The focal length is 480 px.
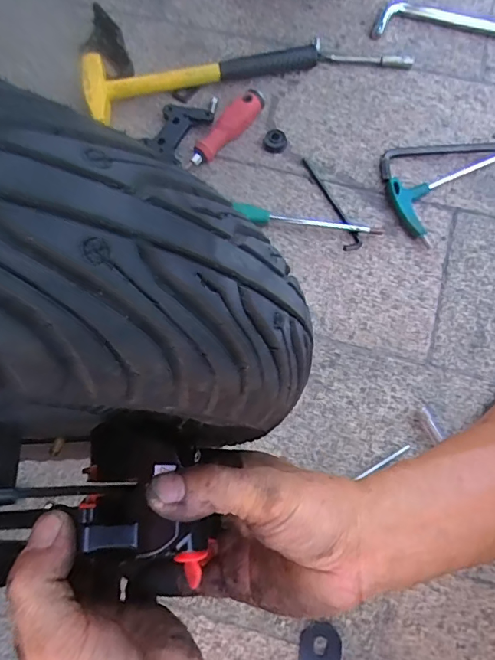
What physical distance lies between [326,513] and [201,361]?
116 millimetres

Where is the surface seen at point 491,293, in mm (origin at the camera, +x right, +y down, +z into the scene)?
(281, -42, 549)

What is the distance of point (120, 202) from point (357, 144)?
1.812 feet

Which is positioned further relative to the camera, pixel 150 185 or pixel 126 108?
pixel 126 108

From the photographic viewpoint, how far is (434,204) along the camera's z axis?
584 mm

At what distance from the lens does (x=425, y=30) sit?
65.2 cm

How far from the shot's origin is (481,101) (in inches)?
24.46

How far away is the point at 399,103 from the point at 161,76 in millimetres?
312

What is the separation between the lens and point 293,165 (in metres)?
0.605

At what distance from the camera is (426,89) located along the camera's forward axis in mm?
629

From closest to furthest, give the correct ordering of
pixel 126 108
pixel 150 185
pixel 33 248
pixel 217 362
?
pixel 33 248 → pixel 150 185 → pixel 217 362 → pixel 126 108

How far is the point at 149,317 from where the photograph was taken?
137 mm

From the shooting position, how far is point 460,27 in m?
0.662

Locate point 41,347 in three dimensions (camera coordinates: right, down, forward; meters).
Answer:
(-0.053, 0.005, 0.122)

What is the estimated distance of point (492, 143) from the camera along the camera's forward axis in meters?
0.588

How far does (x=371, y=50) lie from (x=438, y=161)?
187 mm

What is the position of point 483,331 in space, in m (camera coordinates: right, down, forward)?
(0.266, 0.002, 0.538)

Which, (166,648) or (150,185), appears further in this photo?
(166,648)

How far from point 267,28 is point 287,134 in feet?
0.583

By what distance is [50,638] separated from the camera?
18.3cm

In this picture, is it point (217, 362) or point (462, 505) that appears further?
point (462, 505)

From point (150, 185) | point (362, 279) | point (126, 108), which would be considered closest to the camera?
point (150, 185)

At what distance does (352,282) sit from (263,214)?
0.134 meters
